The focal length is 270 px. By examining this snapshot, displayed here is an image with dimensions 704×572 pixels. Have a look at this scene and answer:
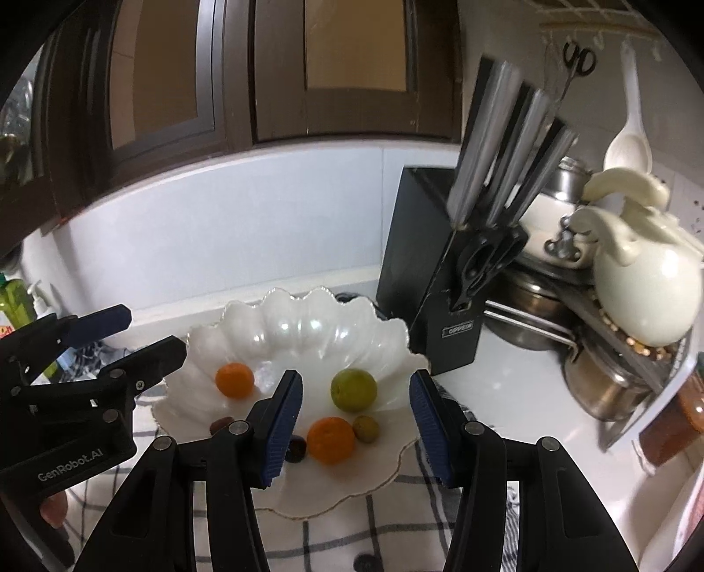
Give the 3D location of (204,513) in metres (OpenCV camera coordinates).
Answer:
(-0.149, 0.206, 0.174)

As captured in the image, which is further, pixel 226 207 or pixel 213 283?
pixel 213 283

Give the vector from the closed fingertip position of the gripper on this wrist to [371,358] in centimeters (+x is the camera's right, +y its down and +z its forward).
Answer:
(1.6, 2.9, 18.7)

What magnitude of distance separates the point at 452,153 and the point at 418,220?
217 mm

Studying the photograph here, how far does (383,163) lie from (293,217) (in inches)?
5.80

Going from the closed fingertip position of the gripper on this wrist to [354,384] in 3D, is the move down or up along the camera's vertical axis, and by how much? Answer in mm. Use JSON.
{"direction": "down", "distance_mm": 44}

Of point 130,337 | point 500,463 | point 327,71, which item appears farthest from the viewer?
point 130,337

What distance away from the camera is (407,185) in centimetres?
25.1

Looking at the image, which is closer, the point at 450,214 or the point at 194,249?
the point at 450,214

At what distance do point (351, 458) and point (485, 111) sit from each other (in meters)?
0.296

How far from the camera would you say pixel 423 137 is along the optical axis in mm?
395

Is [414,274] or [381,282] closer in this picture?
[414,274]

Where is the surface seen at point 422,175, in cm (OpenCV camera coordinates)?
(6.5, -12.5, 24.0)

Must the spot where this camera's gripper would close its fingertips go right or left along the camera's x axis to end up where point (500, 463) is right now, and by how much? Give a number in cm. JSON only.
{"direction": "right", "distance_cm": 3.9}

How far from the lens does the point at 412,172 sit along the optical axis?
0.243 metres

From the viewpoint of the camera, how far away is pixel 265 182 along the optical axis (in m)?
0.316

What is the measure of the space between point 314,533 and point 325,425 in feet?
0.353

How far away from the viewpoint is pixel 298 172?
322 mm

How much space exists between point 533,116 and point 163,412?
40.0 centimetres

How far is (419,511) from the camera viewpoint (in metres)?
0.189

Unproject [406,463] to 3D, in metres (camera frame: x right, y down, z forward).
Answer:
(0.050, 0.158, 0.233)

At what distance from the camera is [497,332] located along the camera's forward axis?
0.376 metres

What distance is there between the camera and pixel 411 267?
28.1 centimetres

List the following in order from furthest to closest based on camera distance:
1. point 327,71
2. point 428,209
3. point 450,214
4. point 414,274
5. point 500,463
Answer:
point 327,71 → point 414,274 → point 428,209 → point 450,214 → point 500,463

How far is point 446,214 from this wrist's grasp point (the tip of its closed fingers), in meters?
0.151

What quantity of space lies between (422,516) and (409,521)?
0.041 ft

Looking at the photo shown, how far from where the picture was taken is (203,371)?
28.6 centimetres
